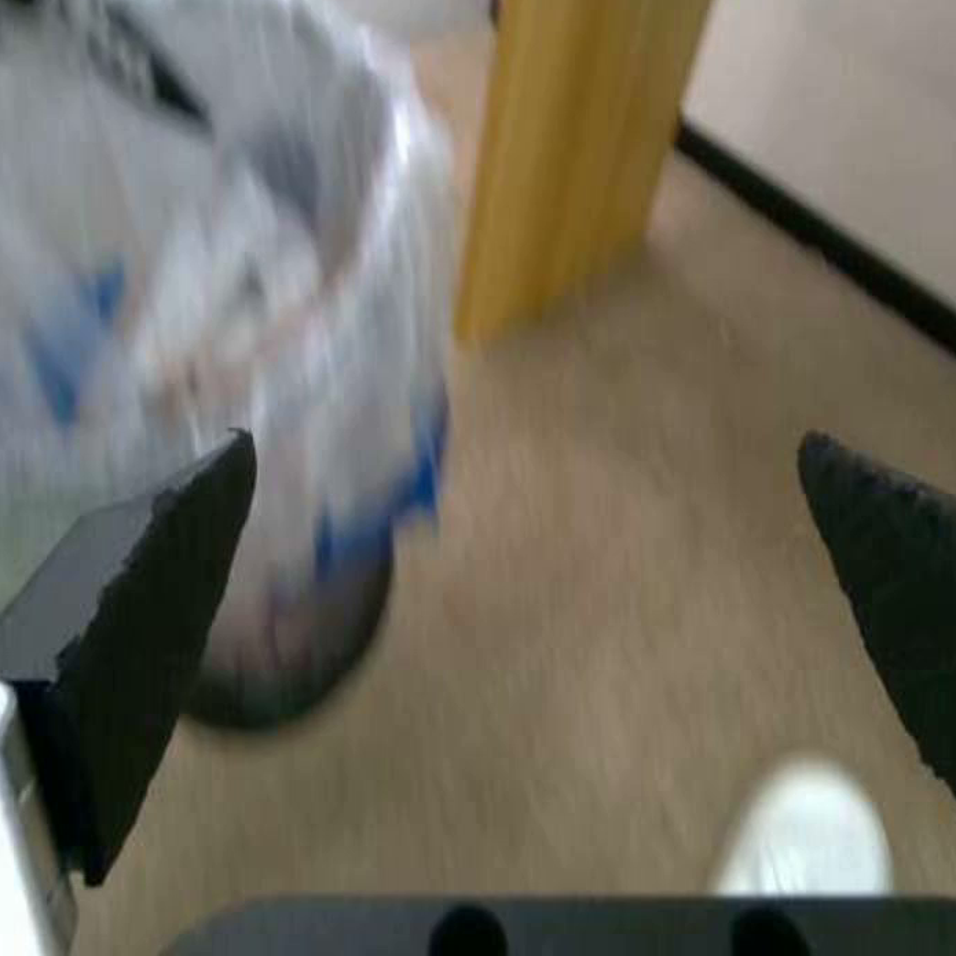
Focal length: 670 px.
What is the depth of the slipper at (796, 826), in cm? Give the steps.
Actual span ~ 11.4 cm
Edges: (733, 826), (883, 826)
Apparent span = 883 - 733 = 150 px
Distance from the camera = focal length * actual span / apparent span = 670 * 11.4 / 150 = 50.9 cm
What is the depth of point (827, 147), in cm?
103.5
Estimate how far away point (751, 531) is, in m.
0.693
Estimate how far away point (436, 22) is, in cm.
130.1
